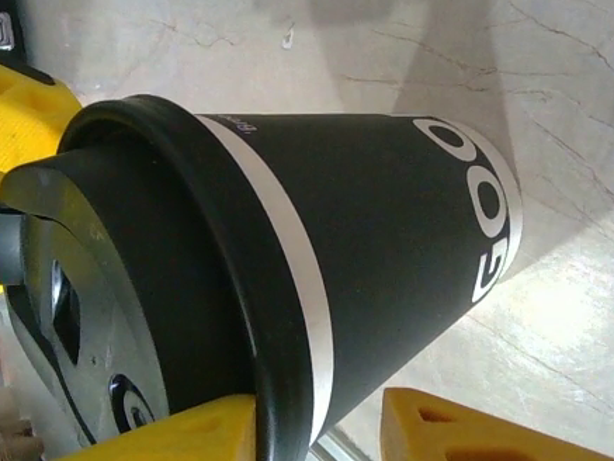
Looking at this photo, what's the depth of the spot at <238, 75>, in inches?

Maybe 9.8 inches.

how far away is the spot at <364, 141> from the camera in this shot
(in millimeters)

The depth is 125 millimeters.

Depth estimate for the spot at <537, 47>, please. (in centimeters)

Depth: 14.9 centimeters.

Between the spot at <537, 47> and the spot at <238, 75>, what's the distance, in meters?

About 0.139 meters.

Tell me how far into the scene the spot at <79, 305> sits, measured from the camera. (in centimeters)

That's 10.7 centimeters.

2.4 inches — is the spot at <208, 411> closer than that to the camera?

no

